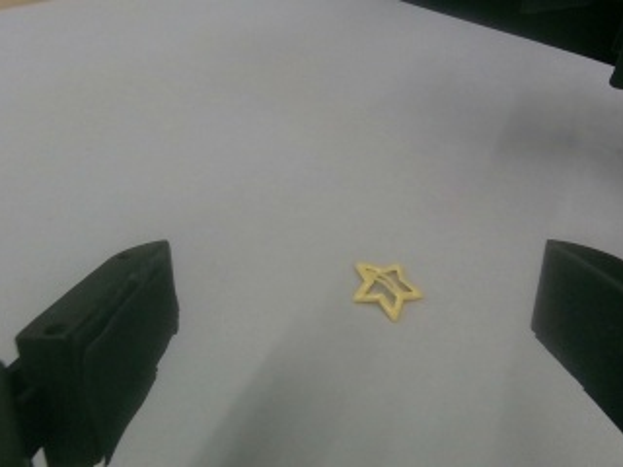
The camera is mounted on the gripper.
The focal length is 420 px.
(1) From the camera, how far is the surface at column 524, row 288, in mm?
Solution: Approximately 196 mm
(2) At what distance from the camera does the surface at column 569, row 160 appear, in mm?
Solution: Approximately 280 mm
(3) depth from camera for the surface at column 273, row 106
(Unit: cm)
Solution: Approximately 27.9 cm
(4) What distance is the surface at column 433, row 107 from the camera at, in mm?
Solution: Approximately 306 mm
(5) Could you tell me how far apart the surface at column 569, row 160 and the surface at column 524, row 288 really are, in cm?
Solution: Approximately 13.4 cm
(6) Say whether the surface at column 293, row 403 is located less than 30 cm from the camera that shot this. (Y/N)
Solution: Y
